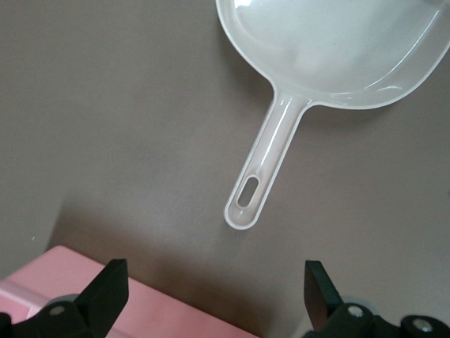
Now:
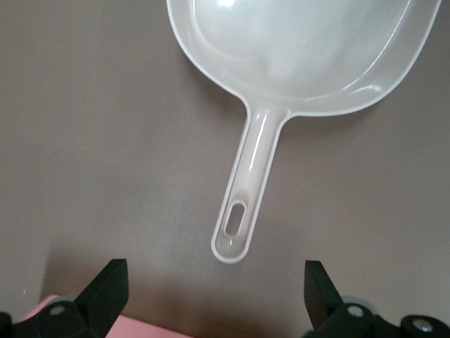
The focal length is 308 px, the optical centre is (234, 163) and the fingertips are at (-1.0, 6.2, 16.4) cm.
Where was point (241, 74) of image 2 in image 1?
[270, 61]
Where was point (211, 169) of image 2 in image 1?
[228, 146]
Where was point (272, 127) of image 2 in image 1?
[294, 113]
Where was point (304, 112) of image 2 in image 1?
[326, 103]
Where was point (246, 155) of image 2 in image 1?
[267, 135]
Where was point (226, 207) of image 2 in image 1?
[242, 179]
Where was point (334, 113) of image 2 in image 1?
[353, 108]
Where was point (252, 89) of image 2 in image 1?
[279, 76]
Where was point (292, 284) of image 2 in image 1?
[286, 266]
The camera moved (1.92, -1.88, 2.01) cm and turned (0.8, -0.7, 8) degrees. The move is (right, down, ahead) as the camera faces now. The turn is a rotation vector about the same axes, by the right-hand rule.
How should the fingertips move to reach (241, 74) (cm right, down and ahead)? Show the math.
Same point in image 1: (270, 61)
Lens distortion: small
With the camera's turn undone = (270, 61) rotated by (-0.8, 0.7, -8) degrees = (259, 61)
Parallax in x = 259 - 241 = 18 px
Pixels from centre = 259 - 234 = 25 px
Depth = (focal length × move right - pixels from centre × move ahead) / parallax = (308 × 1.92 - 25 × 2.01) / 18 = (591.36 - 50.25) / 18 = 541.11 / 18 = 30.1 cm
Right of the camera = (x - centre x) × depth / focal length = (241 - 234) × 30.1 / 308 = 0.7 cm
Down from the camera = (y - centre y) × depth / focal length = (74 - 163) × 30.1 / 308 = -8.7 cm
Offset = (right, down, depth) - fingertips = (0.7, -8.7, 30.1) - (-1.0, 6.2, 16.4) = (1.7, -14.9, 13.7) cm
Would closing now pinch that exact spot? no
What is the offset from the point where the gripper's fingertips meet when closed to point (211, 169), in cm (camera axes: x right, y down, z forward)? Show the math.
Same point in image 1: (228, 146)
Lens distortion: small
With the camera's turn undone = (228, 146) rotated by (-0.8, 0.7, -8) degrees = (230, 151)
Parallax in x = 230 - 211 = 19 px
Pixels from centre = 230 - 234 = -4 px
Depth = (focal length × move right - pixels from centre × move ahead) / parallax = (308 × 1.92 - (-4) × 2.01) / 19 = (591.36 - (-8.04)) / 19 = 599.4 / 19 = 31.5 cm
Right of the camera = (x - centre x) × depth / focal length = (211 - 234) × 31.5 / 308 = -2.4 cm
Down from the camera = (y - centre y) × depth / focal length = (169 - 163) × 31.5 / 308 = 0.6 cm
Offset = (right, down, depth) - fingertips = (-2.4, 0.6, 31.5) - (-1.0, 6.2, 16.4) = (-1.4, -5.6, 15.1) cm
Would closing now pinch that exact spot? no
